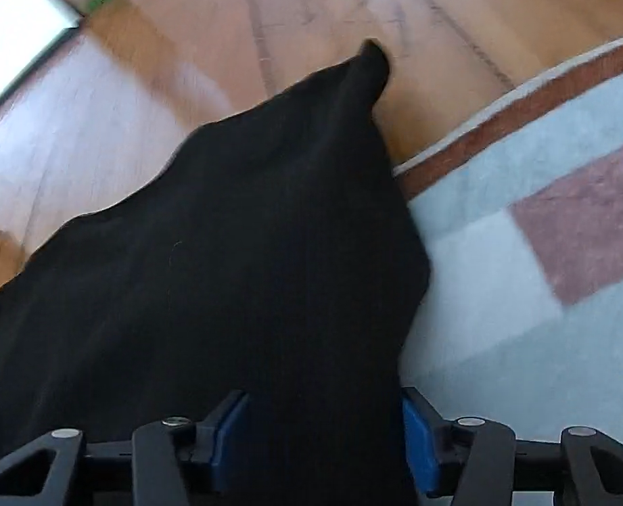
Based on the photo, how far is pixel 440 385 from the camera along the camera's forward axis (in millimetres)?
187

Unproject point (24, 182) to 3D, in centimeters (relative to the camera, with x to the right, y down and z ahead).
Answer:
(-41.1, -10.6, 63.3)

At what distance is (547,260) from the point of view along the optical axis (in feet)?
0.617

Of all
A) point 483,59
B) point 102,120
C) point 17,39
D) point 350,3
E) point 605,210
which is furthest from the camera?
point 17,39

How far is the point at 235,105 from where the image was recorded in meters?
0.392

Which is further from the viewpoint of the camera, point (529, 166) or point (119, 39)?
point (119, 39)

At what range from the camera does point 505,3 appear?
0.967ft

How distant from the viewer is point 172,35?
1.962ft

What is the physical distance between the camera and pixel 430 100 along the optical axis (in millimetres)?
279

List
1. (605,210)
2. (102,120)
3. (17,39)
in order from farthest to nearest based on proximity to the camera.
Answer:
(17,39) > (102,120) > (605,210)

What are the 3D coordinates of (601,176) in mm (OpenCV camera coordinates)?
(127, -35, 193)

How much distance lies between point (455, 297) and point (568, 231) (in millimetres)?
56

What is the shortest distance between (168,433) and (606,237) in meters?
0.177

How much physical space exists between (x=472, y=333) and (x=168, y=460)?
144 mm

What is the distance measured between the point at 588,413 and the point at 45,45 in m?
1.414

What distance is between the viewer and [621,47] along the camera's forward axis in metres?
0.221

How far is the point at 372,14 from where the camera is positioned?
0.368m

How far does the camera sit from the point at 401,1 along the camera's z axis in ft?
1.177

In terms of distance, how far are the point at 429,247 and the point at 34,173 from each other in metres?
0.607

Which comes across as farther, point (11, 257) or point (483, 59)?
point (11, 257)

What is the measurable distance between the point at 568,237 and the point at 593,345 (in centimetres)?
4.8

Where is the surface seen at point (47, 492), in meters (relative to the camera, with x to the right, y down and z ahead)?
(-0.040, 0.036, 0.062)

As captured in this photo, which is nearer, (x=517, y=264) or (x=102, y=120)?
(x=517, y=264)
